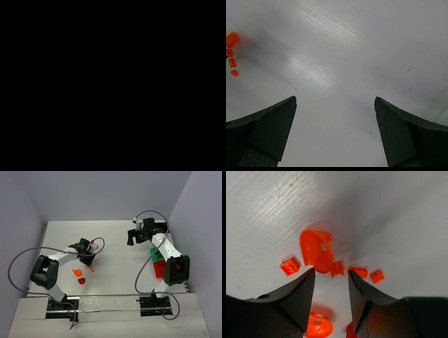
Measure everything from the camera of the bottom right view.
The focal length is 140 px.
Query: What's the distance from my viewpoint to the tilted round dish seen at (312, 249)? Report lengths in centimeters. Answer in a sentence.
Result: The estimated depth of the tilted round dish seen at (312, 249) from the camera is 14.5cm.
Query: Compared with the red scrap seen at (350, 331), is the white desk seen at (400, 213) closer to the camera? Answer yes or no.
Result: Yes
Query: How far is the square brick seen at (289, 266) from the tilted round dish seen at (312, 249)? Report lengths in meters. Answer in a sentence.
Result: The Euclidean distance from the square brick seen at (289, 266) to the tilted round dish seen at (312, 249) measures 0.034m.
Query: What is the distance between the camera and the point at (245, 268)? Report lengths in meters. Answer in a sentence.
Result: From where the picture was taken, the point at (245, 268) is about 0.160m away.
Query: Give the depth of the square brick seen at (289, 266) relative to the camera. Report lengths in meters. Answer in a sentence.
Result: From the viewpoint of this photo, the square brick seen at (289, 266) is 0.154m away.
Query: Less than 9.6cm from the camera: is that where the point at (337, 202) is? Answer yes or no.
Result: No
